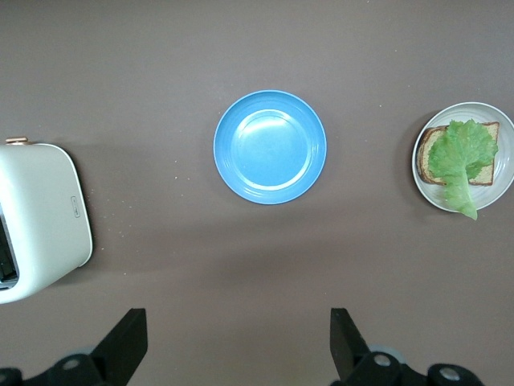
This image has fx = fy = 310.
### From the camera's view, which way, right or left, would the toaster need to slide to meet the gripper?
Right

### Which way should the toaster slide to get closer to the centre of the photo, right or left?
Right

